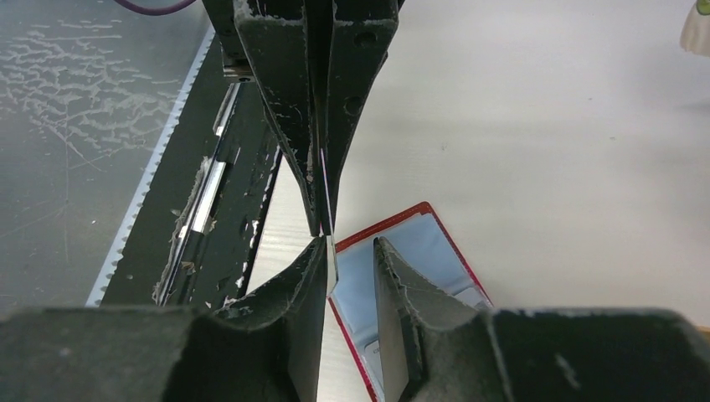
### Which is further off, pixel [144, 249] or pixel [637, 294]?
Pixel [144, 249].

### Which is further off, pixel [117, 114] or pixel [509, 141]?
Pixel [117, 114].

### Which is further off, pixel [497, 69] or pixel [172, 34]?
Pixel [172, 34].

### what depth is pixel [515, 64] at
~344 mm.

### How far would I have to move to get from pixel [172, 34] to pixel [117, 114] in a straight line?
~119 mm.

